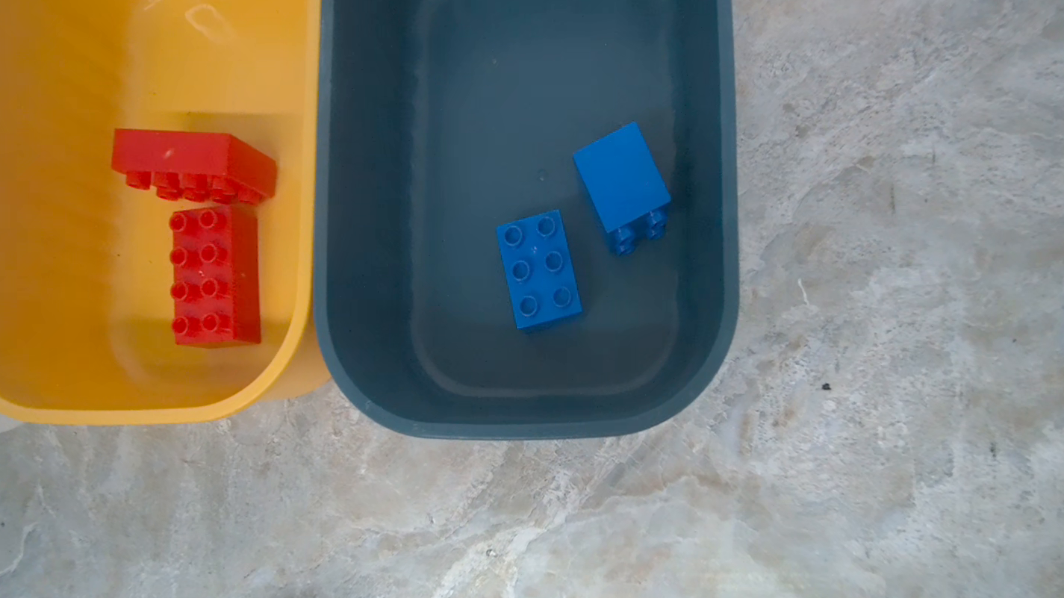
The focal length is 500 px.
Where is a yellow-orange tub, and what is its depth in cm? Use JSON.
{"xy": [139, 22], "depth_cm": 28.0}
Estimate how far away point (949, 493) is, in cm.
23.3
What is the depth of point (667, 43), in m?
0.253
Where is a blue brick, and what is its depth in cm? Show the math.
Position in the image: (532, 240)
Edge pixels: (526, 218), (551, 324)
Size in pixels = sqrt((551 - 526)**2 + (324 - 218)**2) = 109 px
Physical size ~ 4.9 cm
Distance from the camera = focal length * physical size / size in pixels = 500 * 4.9 / 109 = 22.5 cm
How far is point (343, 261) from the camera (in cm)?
20.8
